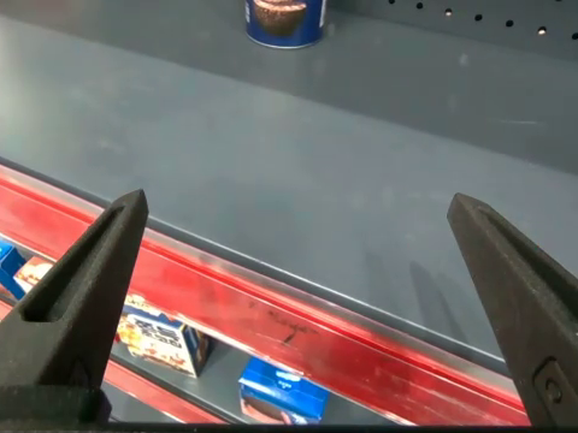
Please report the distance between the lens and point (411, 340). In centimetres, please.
18.3
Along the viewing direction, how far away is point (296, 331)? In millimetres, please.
199
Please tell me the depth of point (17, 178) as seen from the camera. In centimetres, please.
22.9
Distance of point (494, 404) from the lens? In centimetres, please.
17.6
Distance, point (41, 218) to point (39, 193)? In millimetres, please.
16
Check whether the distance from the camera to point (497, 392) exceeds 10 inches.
nope
